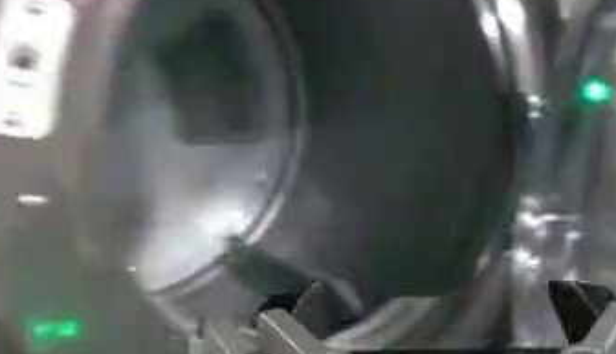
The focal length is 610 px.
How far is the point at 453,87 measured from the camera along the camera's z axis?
0.572 m

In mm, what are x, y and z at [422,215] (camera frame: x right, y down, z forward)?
(114, 38, 588)

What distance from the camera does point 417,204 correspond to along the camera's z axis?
1.920 ft

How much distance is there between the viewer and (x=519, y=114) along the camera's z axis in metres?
0.595

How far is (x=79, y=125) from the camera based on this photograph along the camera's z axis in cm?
37.0

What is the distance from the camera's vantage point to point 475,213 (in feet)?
1.961

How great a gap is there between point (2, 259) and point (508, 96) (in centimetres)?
44.8

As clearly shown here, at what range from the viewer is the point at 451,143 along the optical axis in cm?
58.6

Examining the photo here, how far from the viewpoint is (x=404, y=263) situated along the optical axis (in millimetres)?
586

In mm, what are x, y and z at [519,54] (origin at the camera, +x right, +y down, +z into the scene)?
(210, -122, 574)

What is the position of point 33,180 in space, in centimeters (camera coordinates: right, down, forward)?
(-14.7, 0.1, 36.2)

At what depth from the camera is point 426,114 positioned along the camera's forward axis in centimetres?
57.1

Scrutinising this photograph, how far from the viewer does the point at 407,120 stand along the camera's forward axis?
0.567 metres
